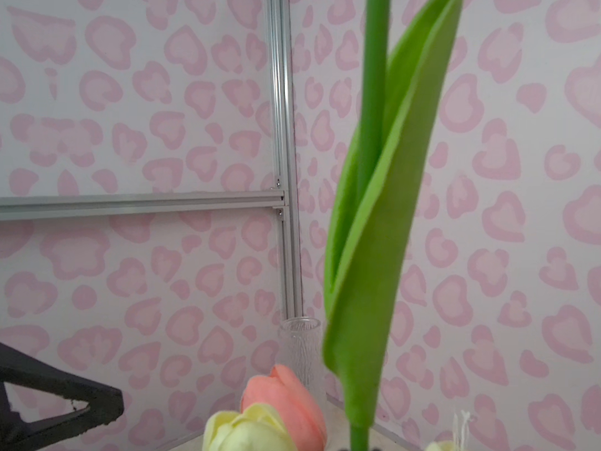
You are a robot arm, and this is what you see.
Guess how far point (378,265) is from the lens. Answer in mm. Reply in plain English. Point (378,265) lies at roughly 76 mm from the camera.
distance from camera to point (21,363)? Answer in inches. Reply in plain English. The range from the camera to point (21,363) is 8 in.
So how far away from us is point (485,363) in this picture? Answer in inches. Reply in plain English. Point (485,363) appears at a camera distance of 19 in.
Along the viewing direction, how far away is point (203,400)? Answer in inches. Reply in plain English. Along the camera's viewing axis, point (203,400) is 30 in out.
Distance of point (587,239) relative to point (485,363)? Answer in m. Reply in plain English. A string stretched from point (485,363) to point (587,239) would measure 0.21 m.
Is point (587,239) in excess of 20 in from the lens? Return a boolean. False
